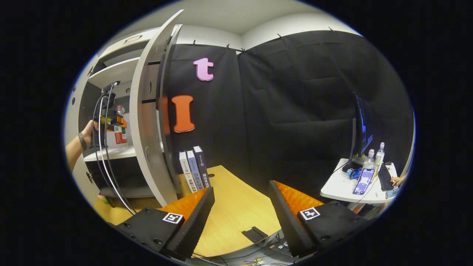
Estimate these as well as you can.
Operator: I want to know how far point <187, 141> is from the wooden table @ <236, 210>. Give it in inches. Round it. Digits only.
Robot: 25
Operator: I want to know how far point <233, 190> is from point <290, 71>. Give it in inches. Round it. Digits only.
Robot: 40
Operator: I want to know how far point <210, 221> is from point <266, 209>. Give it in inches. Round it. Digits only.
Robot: 10
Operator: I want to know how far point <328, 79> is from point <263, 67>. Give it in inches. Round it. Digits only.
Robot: 23
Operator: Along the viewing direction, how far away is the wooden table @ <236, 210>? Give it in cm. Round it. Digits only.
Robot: 44
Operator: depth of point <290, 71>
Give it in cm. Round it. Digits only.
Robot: 71
